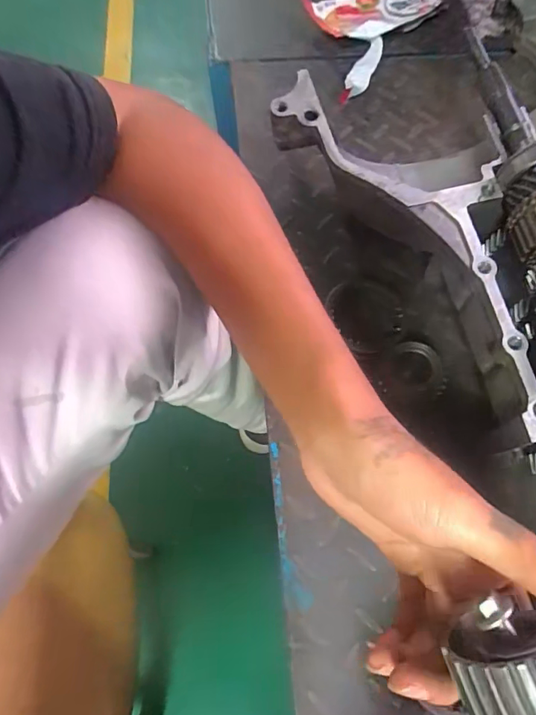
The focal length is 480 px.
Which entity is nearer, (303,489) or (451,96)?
(303,489)

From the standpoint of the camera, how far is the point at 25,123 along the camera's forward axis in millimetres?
277

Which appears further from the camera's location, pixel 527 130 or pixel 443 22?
pixel 443 22

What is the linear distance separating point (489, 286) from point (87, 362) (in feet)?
0.88

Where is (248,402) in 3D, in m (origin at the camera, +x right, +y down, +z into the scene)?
(-0.019, 0.049, 0.511)

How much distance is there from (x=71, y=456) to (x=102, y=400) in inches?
2.41

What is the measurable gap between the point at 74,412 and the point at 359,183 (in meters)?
0.26

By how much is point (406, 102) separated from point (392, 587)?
1.631 ft

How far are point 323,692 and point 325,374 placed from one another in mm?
205

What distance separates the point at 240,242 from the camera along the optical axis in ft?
0.99

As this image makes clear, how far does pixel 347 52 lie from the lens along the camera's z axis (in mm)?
569

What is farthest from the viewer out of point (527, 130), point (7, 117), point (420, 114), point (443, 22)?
point (443, 22)

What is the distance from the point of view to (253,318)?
0.941 feet

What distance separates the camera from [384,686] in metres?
0.28

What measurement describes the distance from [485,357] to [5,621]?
576 millimetres

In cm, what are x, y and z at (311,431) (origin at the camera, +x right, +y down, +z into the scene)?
(2.2, 3.6, 22.9)

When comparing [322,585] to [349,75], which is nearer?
[322,585]

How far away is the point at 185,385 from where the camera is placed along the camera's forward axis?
1.406 feet

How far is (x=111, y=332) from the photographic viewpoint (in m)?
0.33

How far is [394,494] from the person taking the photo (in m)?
0.19

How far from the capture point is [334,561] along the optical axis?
32.0cm

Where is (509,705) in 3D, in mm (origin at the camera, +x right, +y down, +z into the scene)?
(81, 116, 146)

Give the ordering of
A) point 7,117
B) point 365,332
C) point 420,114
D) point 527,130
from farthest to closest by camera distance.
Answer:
point 420,114, point 365,332, point 527,130, point 7,117
